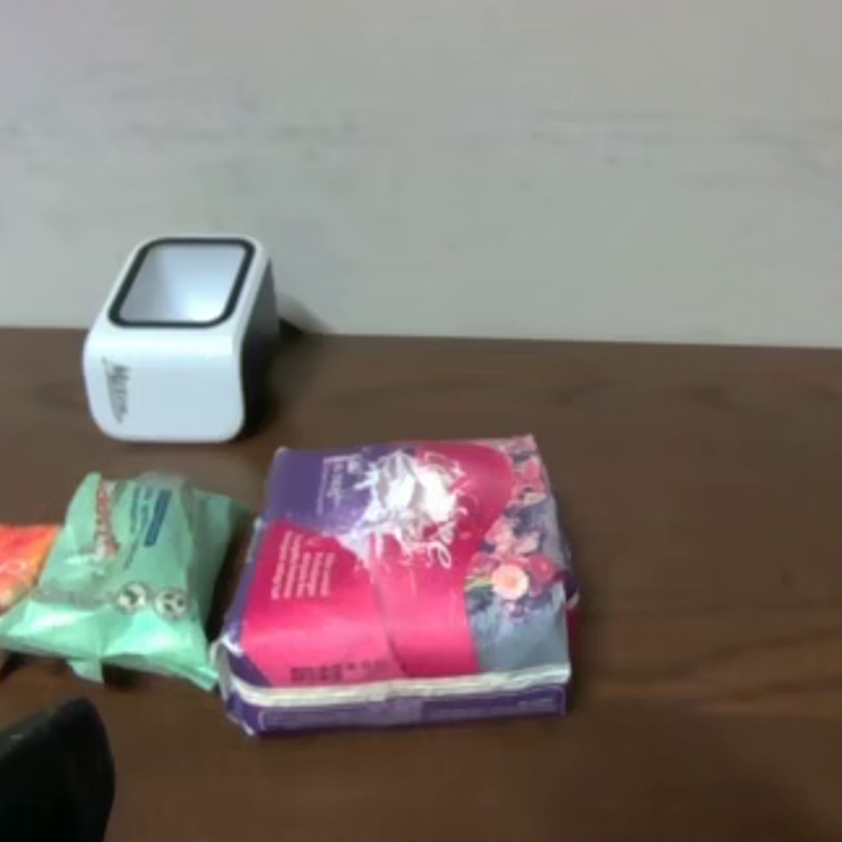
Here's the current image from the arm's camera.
State whether the mint-green packet near (110, 611) appears left or right of the gripper. Left.
What forward advance puts the fingertips level with the mint-green packet near (110, 611)? I need it in inches. 7.4 in.
